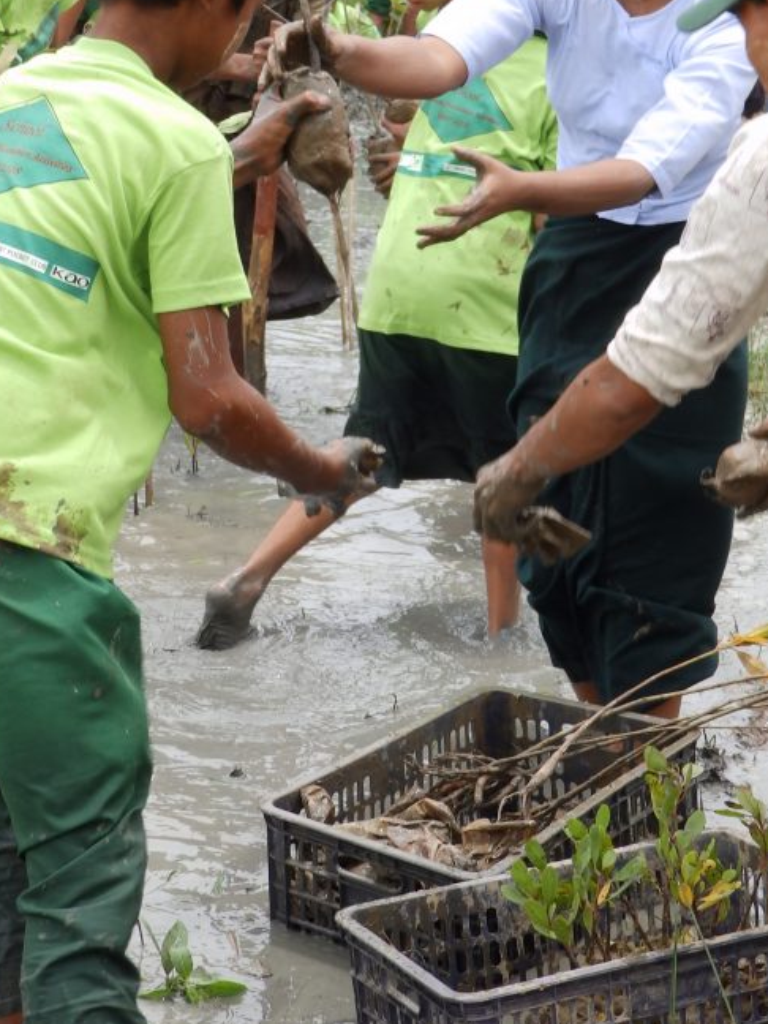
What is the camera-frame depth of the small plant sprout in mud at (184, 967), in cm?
300.8
